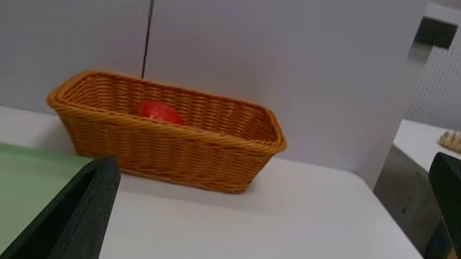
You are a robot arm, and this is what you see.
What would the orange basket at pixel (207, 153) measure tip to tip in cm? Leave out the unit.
25.5
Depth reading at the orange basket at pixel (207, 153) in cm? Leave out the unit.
49.5
